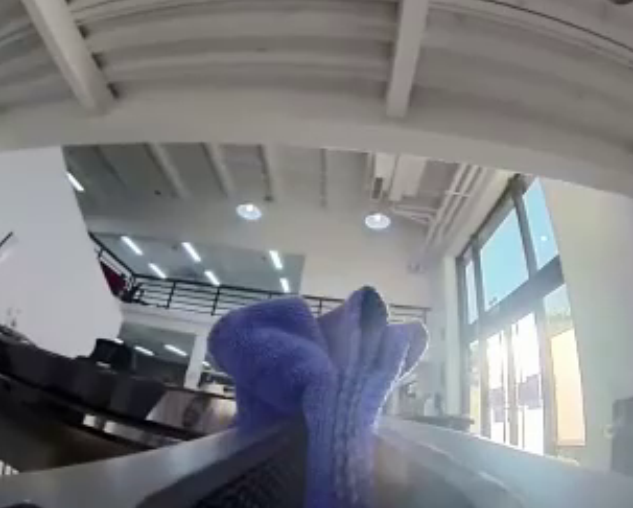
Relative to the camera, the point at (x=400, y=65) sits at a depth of 136.7 centimeters.
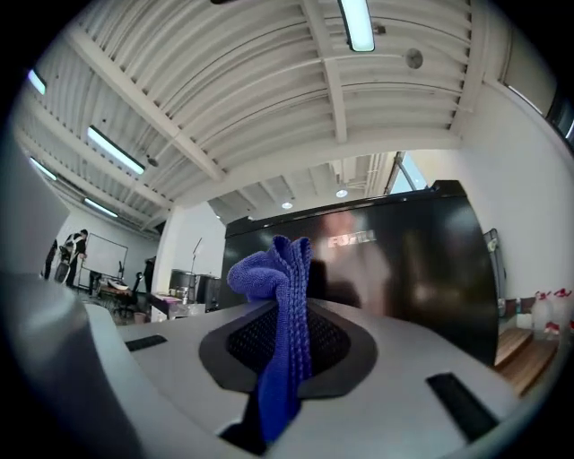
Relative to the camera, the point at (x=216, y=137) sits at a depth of 152.6 centimeters.
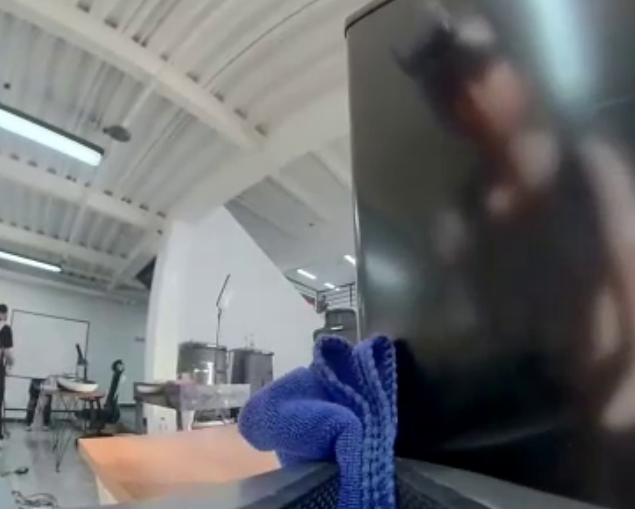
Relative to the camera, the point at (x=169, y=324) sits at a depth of 283.1 centimeters.
